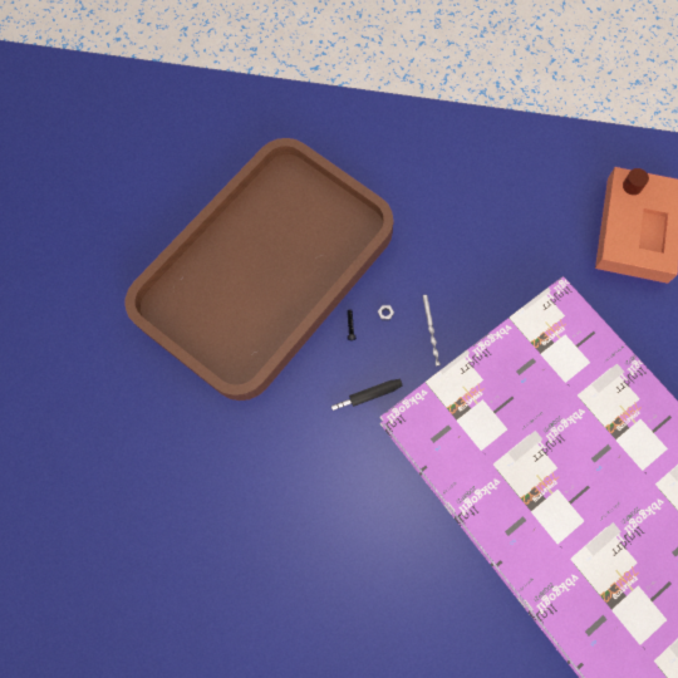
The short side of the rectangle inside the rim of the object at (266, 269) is 0.103m.
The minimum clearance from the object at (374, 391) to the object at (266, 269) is 0.043m.
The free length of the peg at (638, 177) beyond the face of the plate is 0.013m.
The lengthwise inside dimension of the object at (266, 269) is 0.165m.
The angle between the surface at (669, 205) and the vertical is 89 degrees.
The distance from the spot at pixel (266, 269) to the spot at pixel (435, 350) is 0.133m.
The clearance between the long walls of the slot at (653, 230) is 0.018m.
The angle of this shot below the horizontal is 72 degrees.
